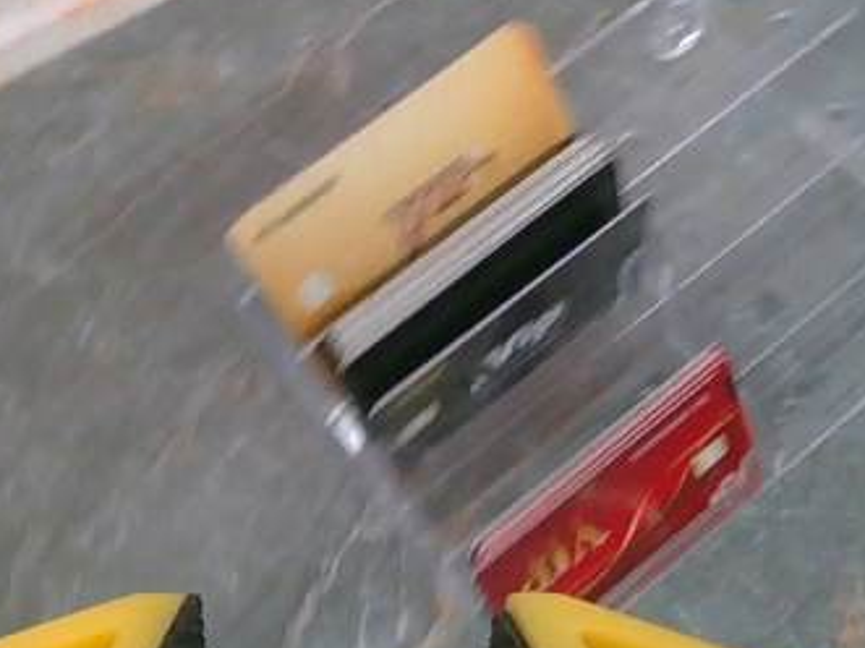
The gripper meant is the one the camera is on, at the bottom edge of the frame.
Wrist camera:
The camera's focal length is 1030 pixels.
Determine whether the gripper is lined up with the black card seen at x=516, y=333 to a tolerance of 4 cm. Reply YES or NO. NO
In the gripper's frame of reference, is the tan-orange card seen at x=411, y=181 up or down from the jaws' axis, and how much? 2.1 cm down
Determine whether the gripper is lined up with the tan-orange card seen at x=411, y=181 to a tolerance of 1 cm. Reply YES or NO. NO
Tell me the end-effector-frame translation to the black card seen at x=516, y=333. 4.2 cm right / 5.7 cm down / 15.6 cm forward
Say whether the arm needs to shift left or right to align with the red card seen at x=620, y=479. Right
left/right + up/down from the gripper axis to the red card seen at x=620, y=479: 7.2 cm right / 9.8 cm down
